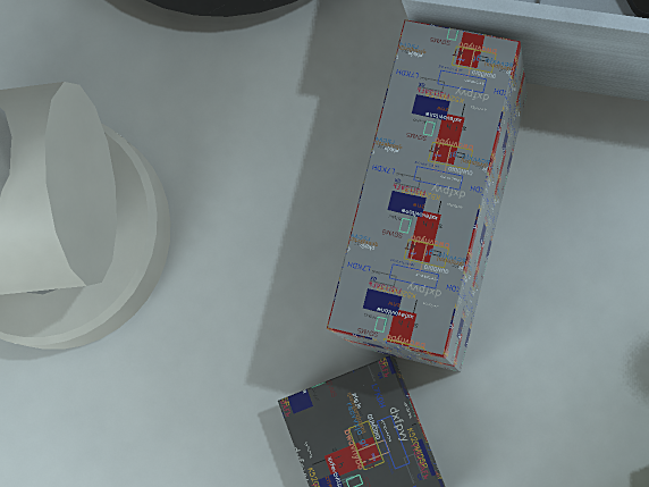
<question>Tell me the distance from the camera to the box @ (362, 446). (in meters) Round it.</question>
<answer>0.75 m</answer>
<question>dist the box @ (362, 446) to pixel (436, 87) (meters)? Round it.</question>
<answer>0.20 m</answer>
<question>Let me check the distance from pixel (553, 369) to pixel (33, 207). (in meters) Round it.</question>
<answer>0.30 m</answer>
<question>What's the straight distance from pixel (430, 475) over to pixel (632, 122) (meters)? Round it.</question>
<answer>0.23 m</answer>
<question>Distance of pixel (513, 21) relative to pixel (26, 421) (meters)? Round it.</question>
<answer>0.37 m</answer>
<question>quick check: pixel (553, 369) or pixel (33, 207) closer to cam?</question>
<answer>pixel (33, 207)</answer>
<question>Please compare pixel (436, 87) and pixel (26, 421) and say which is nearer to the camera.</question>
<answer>pixel (436, 87)</answer>
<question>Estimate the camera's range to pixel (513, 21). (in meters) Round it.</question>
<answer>0.69 m</answer>
